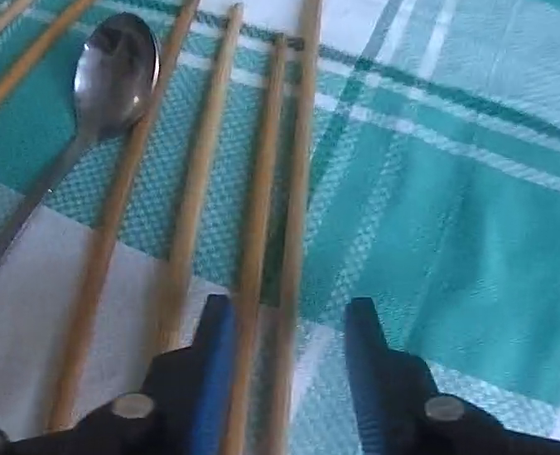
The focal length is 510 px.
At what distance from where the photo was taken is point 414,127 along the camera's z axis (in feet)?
0.551

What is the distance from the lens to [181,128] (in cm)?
16.9

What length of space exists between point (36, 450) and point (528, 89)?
193 mm

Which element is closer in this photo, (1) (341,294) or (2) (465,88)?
(1) (341,294)

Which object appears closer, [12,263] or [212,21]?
[12,263]

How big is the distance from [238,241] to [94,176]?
5.4cm

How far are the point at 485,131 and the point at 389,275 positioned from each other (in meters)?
0.065

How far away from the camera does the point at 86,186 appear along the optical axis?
160 mm

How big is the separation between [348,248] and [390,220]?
0.016m

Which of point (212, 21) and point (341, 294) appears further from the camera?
point (212, 21)

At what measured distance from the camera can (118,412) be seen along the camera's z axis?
79mm

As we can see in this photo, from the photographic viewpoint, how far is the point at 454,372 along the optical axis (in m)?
0.134

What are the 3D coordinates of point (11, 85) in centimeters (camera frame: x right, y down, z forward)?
(-10.8, -5.4, 17.7)

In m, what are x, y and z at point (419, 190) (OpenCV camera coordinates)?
(0.044, -0.011, 0.158)

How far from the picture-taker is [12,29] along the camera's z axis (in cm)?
19.1

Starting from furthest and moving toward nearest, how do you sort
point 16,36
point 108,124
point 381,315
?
point 16,36, point 108,124, point 381,315

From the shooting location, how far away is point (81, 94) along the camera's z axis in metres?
0.164

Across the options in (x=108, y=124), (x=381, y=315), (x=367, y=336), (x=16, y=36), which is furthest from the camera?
(x=16, y=36)

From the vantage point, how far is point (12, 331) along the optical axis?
0.459ft

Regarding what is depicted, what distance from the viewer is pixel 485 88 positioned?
0.573 ft

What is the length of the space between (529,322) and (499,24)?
126 mm

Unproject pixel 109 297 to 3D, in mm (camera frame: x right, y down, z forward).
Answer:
(-50, 21, 145)

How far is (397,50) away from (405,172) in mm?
55
